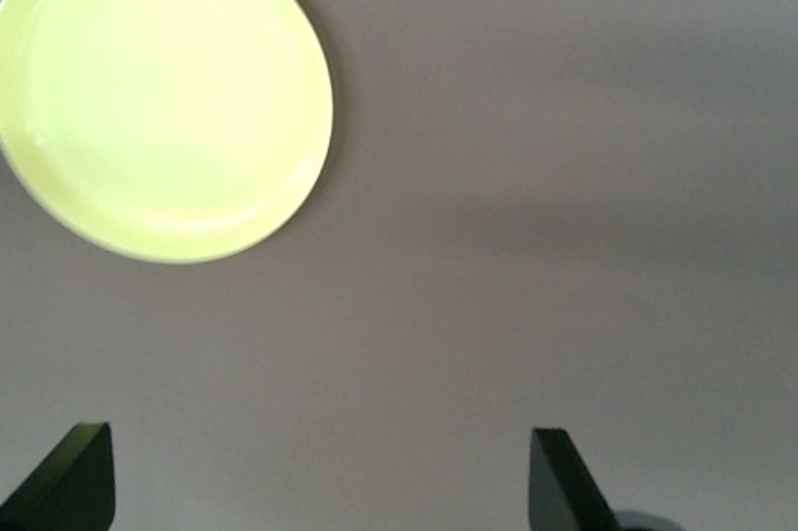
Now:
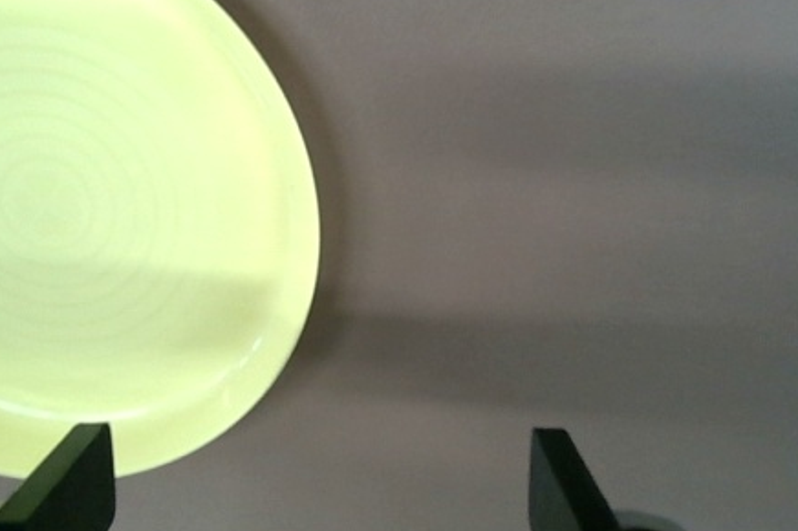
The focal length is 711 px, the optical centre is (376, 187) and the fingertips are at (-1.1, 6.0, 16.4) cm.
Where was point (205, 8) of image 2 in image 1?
out of view
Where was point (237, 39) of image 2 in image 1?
[291, 5]
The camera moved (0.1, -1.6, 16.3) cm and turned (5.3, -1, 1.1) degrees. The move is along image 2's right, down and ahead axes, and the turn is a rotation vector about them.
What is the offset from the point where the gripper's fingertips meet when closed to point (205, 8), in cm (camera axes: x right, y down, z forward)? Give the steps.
Match in image 1: out of view, so can't triangulate
Depth by eye ≈ 20.0 cm
Right of the camera = (x - centre x) · depth / focal length = (205 - 376) · 20.0 / 711 = -4.8 cm
Down from the camera = (y - centre y) · depth / focal length = (8 - 187) · 20.0 / 711 = -5.0 cm
From the fingertips = (right, down, depth) - fingertips = (-4.8, -5.0, 20.0) - (-1.1, 6.0, 16.4) = (-3.7, -11.0, 3.6) cm
If I closed now, would that point be between the fingertips? no
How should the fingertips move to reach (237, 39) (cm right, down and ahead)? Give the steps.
Match in image 1: (291, 5)
Lens distortion: small
Without the rotation = (291, 5) rotated by (-5.3, 1, -1.1) degrees = (302, 75)
Shift in x = 302 - 237 = 65 px
Pixels from centre = 302 - 376 = -74 px
Depth = (focal length · move right - pixels from centre · move ahead) / shift = (711 · 0.1 - (-74) · 16.3) / 65 = (71.1 - (-1206.2)) / 65 = 1277.3 / 65 = 19.7 cm
Right of the camera = (x - centre x) · depth / focal length = (237 - 376) · 19.7 / 711 = -3.9 cm
Down from the camera = (y - centre y) · depth / focal length = (39 - 187) · 19.7 / 711 = -4.1 cm
From the fingertips = (right, down, depth) - fingertips = (-3.9, -4.1, 19.7) - (-1.1, 6.0, 16.4) = (-2.8, -10.1, 3.3) cm
If I closed now, would that point be between the fingertips? no
